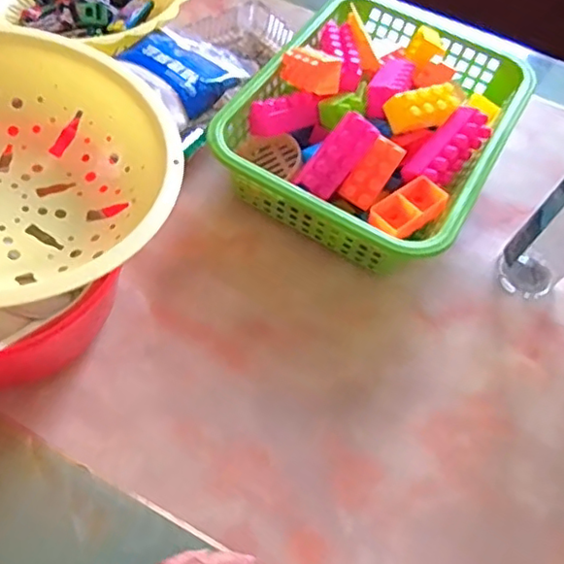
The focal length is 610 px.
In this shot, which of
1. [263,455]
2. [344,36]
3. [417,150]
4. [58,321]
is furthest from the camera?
[344,36]

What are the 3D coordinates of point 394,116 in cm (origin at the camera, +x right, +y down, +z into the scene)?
(9.8, -14.6, 54.9)

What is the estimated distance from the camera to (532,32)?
1160 millimetres

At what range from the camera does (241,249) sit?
54.1 cm

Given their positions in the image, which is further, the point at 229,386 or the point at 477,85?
the point at 477,85

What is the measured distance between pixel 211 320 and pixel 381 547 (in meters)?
0.21

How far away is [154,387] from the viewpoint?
1.500 feet

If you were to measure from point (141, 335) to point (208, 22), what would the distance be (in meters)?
0.39

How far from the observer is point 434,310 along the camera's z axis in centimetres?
53.8

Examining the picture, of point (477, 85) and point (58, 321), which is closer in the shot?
point (58, 321)

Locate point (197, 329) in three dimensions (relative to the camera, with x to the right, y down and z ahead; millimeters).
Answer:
(-70, 39, 493)

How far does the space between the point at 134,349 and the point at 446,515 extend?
25.8cm

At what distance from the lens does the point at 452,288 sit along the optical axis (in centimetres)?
55.4

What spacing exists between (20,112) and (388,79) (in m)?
0.33

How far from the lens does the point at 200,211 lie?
1.811 ft

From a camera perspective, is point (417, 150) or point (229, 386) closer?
point (229, 386)

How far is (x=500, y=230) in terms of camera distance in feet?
1.97

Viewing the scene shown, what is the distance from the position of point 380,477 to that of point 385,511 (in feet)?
0.08

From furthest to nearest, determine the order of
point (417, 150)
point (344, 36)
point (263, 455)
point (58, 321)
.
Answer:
point (344, 36), point (417, 150), point (263, 455), point (58, 321)

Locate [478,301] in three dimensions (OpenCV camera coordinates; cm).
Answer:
(16.8, 1.6, 55.0)

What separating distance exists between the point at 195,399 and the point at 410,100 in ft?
1.03

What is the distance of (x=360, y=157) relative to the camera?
515 mm

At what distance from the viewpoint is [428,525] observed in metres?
0.45
